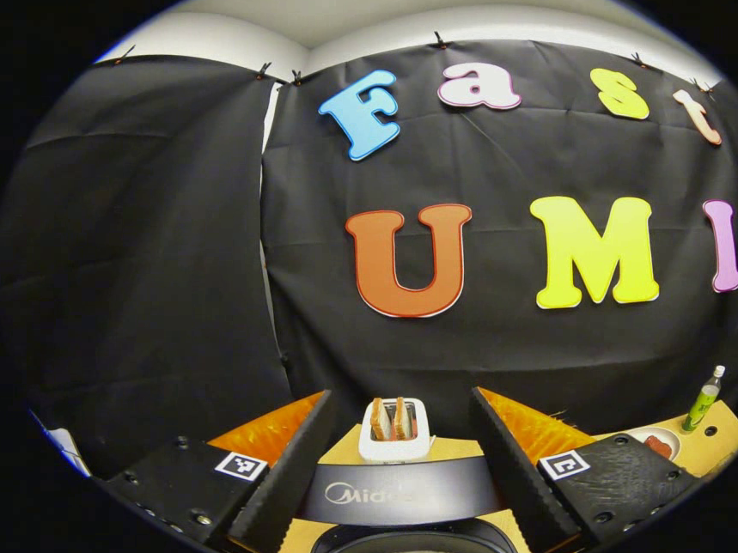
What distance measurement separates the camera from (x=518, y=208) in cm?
53.4

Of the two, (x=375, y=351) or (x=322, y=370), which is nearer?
(x=375, y=351)

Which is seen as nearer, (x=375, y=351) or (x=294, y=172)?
(x=375, y=351)

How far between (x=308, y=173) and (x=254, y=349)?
1.899 ft

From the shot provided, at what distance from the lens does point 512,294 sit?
1.797 ft

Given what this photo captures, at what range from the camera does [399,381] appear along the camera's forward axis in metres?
0.652

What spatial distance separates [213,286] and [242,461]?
2.230ft

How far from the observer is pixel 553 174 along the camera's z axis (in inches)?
19.30

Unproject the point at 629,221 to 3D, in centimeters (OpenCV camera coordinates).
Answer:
(59.9, -15.9, 40.9)

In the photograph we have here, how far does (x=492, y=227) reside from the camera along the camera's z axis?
1.837 feet

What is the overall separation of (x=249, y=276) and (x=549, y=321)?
0.775 metres

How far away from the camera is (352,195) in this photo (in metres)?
0.686

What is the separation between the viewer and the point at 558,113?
17.72 inches

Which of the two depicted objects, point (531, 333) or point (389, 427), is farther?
point (531, 333)

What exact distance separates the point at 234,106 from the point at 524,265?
0.993 meters

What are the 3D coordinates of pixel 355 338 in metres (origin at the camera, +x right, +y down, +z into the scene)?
(-0.038, 0.180, 0.683)

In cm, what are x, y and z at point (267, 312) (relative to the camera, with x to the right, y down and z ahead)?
(-29.7, 11.7, 75.2)

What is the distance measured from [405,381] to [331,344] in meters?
0.222

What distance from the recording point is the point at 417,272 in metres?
0.628

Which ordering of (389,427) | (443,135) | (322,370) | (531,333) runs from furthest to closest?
(322,370), (443,135), (531,333), (389,427)

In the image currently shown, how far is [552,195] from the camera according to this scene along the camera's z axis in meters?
0.497

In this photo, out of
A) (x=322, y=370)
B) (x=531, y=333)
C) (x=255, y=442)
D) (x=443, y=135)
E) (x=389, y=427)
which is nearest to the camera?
(x=255, y=442)

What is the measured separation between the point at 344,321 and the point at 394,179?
16.73 inches
